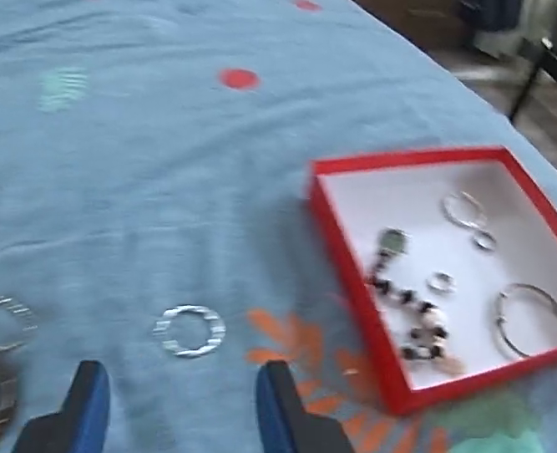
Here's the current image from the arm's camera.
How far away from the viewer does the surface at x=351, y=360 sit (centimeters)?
32.6 cm.
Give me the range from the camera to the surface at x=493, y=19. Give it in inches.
62.8 in.
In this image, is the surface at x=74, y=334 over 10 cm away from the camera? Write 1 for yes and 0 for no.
1
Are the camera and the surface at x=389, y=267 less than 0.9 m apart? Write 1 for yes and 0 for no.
1
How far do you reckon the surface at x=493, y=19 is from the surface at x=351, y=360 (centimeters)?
166.8 cm.
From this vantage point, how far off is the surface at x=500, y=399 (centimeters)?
31.3 cm.
